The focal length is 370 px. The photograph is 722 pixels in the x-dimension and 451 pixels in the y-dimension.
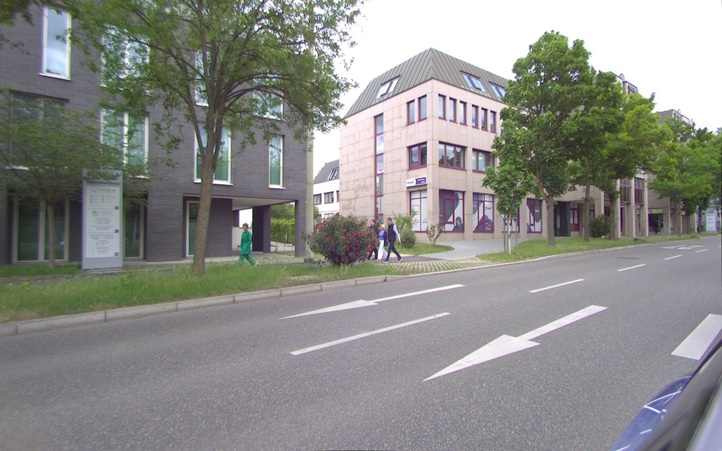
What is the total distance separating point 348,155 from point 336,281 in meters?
27.1

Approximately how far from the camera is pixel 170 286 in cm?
675

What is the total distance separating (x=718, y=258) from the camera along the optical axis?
48.9 ft

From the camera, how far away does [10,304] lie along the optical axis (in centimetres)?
578

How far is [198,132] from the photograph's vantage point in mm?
8903

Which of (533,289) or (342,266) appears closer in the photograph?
(533,289)

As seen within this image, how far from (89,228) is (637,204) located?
4578 centimetres

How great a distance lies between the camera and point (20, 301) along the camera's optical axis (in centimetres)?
573

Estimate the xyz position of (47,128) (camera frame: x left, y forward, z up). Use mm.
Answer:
(9644, 11644, 2783)

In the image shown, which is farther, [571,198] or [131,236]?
[571,198]

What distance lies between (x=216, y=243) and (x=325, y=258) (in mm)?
9643

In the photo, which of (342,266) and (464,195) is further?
(464,195)

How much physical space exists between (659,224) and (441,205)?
3838 cm

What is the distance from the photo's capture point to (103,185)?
11.5m

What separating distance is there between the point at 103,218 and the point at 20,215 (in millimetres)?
9825

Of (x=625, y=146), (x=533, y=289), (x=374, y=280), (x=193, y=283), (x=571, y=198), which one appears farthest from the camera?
(x=571, y=198)

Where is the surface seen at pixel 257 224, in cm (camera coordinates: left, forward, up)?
(653, 2475, -25)

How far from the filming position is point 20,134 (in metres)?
11.9

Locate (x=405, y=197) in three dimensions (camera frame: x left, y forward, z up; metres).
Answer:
(-3.75, 28.05, 1.69)

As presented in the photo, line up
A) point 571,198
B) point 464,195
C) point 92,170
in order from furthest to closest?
1. point 571,198
2. point 464,195
3. point 92,170

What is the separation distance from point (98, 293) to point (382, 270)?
21.0 feet

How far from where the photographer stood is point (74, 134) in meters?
11.5

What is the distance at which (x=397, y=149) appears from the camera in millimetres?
28920
